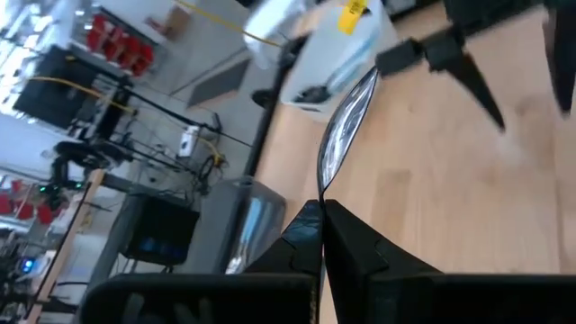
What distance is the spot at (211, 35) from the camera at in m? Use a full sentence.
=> The estimated depth of the spot at (211, 35) from the camera is 4.51 m.
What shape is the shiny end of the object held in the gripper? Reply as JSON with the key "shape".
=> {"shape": "oval"}
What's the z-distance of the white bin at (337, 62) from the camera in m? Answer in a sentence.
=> The distance from the camera to the white bin at (337, 62) comes out to 0.56 m.
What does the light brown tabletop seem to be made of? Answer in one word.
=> Wood
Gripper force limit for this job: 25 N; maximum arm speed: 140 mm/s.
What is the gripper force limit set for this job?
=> 25 N
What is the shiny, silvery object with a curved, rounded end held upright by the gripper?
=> It looks like a metal spoon.
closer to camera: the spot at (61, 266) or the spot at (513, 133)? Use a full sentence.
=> Of the spot at (61, 266) and the spot at (513, 133), the camera is closer to the spot at (513, 133).
